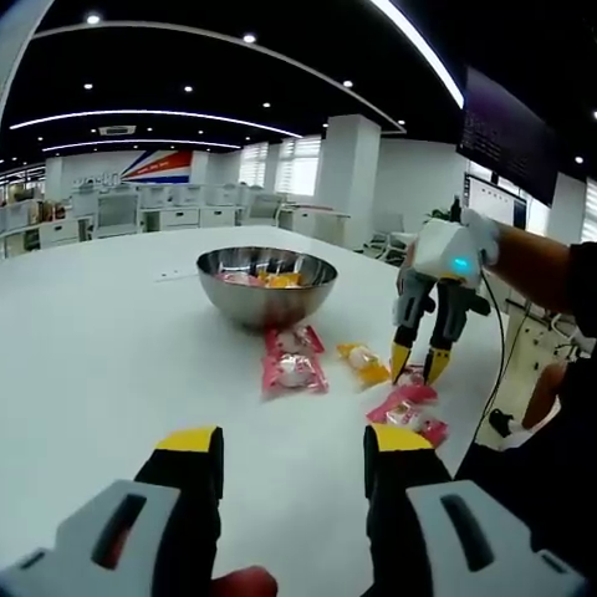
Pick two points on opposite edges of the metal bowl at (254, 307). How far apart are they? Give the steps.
True size ~ 15.9 cm
Opposite edges: (203, 287), (331, 287)
Size in pixels = 331 - 203 = 128 px
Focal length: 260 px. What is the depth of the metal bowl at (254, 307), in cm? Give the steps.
Distance = focal length * true size / size in pixels = 260 * 15.9 / 128 = 32.3 cm
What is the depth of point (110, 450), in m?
0.152
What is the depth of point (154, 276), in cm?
51.5
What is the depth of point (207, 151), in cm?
608.7
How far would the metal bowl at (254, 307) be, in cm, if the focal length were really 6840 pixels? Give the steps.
Distance = focal length * true size / size in pixels = 6840 * 15.9 / 128 = 849.7 cm
